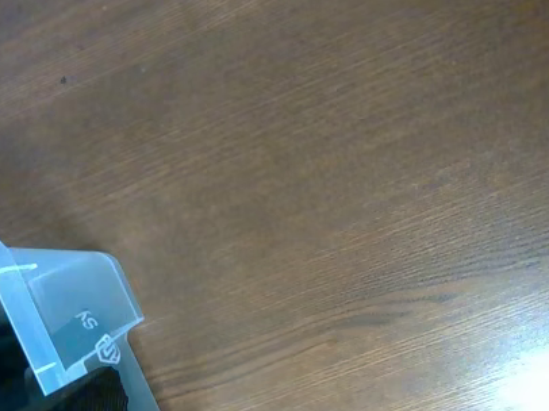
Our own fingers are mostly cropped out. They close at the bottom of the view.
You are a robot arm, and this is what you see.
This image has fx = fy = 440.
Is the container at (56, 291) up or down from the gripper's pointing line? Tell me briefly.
The gripper should go down.
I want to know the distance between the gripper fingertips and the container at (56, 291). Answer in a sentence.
The distance separating the container at (56, 291) from the fingertips is 23.7 centimetres.
